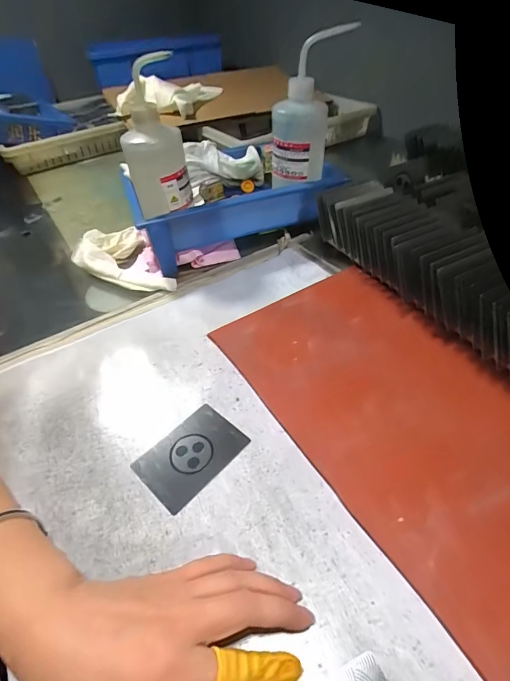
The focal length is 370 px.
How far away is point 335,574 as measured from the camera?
9.98 inches

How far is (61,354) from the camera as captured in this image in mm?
431

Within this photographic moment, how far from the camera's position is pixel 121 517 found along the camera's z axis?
0.290 meters

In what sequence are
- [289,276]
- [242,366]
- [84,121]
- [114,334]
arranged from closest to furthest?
[242,366]
[114,334]
[289,276]
[84,121]

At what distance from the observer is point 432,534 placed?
260mm

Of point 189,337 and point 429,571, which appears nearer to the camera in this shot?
point 429,571

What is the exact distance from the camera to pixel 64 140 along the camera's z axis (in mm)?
914

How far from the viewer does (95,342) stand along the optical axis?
445mm

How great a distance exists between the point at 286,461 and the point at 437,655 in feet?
0.494

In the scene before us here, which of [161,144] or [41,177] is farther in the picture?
[41,177]

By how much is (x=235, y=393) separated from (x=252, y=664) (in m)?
0.209

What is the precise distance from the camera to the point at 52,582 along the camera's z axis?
0.219 m

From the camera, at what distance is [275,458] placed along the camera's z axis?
0.318 m

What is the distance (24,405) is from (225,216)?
1.074 ft

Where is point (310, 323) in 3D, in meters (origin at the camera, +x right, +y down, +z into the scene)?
(0.063, -0.020, 0.423)

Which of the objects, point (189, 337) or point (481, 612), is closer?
point (481, 612)

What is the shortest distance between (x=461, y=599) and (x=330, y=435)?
137mm

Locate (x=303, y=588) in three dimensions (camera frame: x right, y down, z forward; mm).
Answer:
(32, 165, 249)

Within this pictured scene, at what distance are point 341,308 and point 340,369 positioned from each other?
9.1cm

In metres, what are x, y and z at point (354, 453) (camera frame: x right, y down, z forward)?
(0.083, 0.094, 0.311)

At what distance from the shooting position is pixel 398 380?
354mm

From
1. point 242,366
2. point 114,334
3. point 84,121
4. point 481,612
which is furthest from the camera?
point 84,121

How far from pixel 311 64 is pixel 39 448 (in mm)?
524
